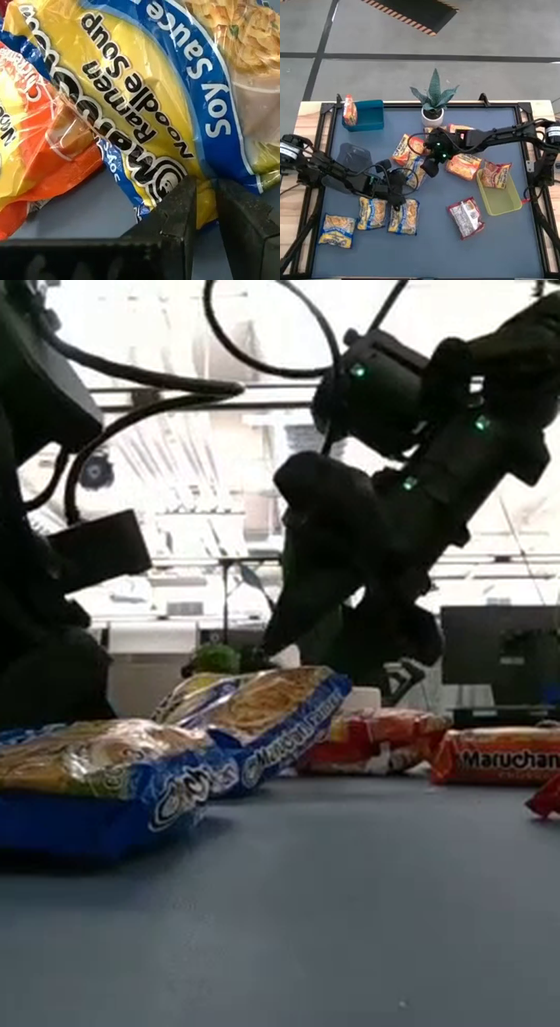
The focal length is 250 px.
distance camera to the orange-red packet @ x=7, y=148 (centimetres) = 12.7
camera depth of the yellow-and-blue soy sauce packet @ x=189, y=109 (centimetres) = 8.7
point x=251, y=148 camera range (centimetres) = 8.6
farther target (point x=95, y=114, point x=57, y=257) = point x=95, y=114
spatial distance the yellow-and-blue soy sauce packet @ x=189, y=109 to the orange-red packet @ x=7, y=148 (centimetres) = 8.8
